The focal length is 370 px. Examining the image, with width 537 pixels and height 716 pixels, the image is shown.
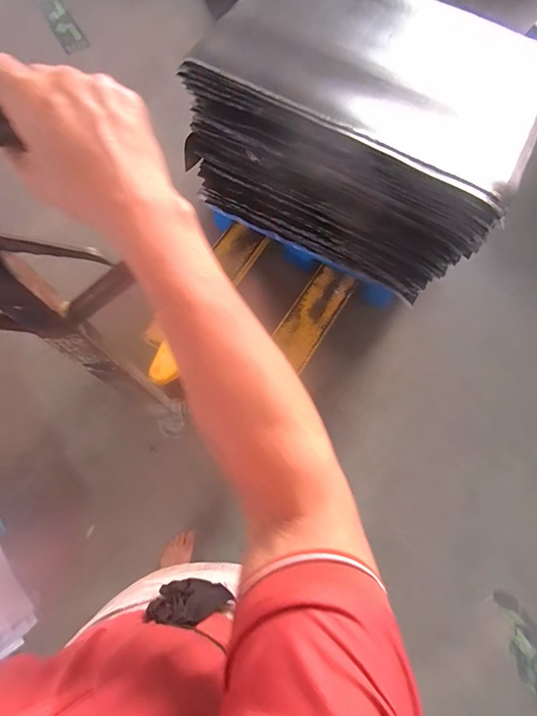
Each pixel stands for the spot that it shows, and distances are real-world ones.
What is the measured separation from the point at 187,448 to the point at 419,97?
1313mm

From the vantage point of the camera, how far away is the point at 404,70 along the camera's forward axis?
100.0 cm

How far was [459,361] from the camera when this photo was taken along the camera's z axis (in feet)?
4.76

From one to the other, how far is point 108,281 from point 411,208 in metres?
0.87

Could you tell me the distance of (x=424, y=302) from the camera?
4.896 ft

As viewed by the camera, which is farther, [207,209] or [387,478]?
[207,209]

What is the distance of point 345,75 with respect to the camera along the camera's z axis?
37.90 inches

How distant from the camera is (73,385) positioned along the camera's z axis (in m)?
1.42

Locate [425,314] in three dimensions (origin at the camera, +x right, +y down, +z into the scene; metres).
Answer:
(0.633, -0.176, 1.482)

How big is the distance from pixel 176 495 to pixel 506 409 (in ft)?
4.09

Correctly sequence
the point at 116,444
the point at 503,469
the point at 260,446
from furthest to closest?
the point at 116,444 > the point at 503,469 > the point at 260,446

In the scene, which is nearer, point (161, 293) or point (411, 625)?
point (161, 293)

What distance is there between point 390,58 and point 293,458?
121.1 centimetres

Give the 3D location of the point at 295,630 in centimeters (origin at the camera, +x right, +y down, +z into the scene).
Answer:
(1.3, 12.9, 18.1)

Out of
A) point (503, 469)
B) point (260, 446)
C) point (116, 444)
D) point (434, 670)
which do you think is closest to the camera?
point (260, 446)

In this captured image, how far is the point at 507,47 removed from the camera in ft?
3.30

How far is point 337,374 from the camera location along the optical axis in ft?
4.66

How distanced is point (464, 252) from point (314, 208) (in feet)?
1.56

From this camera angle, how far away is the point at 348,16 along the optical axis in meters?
0.97

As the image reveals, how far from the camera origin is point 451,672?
3.324 ft

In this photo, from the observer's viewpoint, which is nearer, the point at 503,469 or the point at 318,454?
the point at 318,454

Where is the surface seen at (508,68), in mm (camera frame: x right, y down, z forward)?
(671, -811, 1006)

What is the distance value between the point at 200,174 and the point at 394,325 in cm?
92.1
